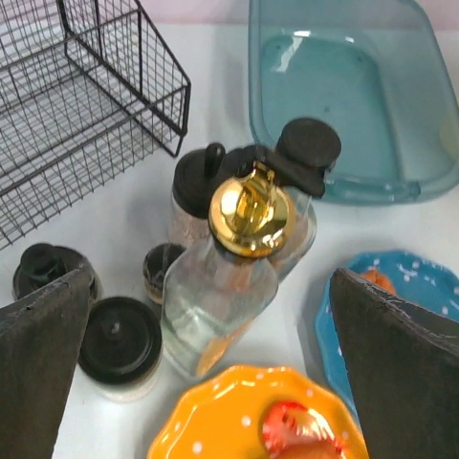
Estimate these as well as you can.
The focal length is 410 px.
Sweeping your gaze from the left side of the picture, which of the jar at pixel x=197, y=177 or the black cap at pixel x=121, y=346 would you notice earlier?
the black cap
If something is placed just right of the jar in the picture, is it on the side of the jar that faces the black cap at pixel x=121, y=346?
no
